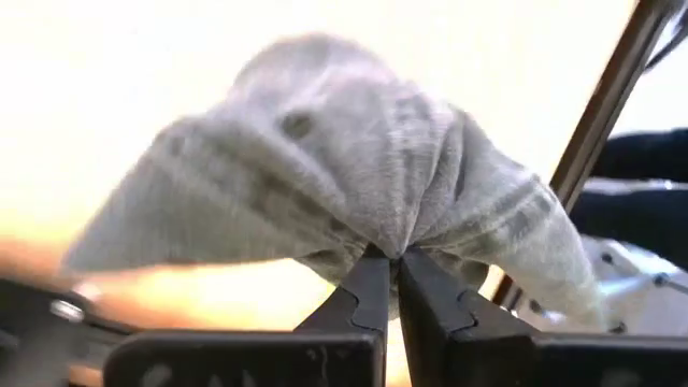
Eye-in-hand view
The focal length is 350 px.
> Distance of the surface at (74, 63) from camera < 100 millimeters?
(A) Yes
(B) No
B
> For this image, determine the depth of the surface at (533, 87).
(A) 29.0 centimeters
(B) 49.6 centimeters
A
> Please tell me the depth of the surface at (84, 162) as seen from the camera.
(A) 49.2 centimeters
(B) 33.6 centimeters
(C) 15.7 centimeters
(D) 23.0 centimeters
D
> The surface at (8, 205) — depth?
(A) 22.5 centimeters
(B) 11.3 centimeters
A
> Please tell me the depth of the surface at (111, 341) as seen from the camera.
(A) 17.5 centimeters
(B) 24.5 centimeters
B
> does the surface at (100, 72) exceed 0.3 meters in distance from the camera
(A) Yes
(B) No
B
